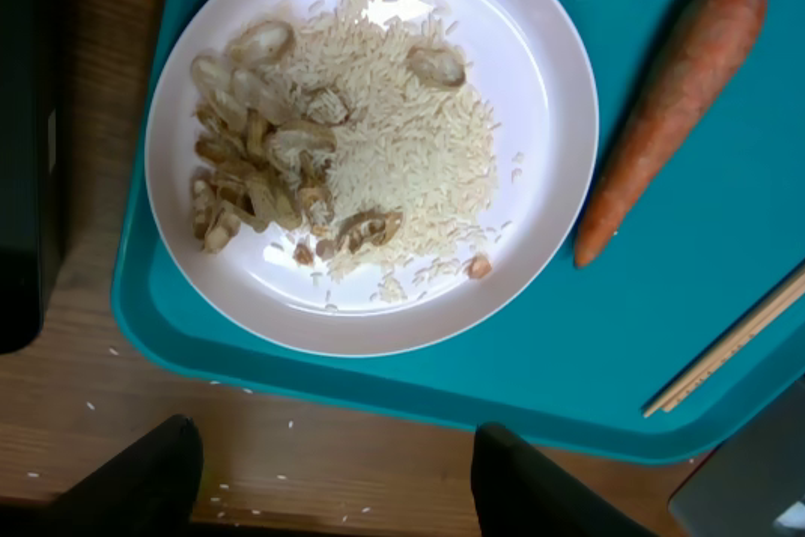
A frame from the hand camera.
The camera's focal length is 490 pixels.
[request] the white plate seen at x=515, y=35 less than 0.31 m from the end effector fingertips
(Y/N)
[reply] Y.
[request] Whether the orange carrot seen at x=716, y=30 is to the gripper's right. (Y/N)
[reply] Y.
[request] Approach-axis distance from fingertips to the orange carrot seen at x=716, y=30, please.
[reply] About 0.129 m.
[request] In the wrist camera's image, what's the vertical gap between the orange carrot seen at x=716, y=30 and the gripper's pointing direction?
[reply] Up by 0.072 m.
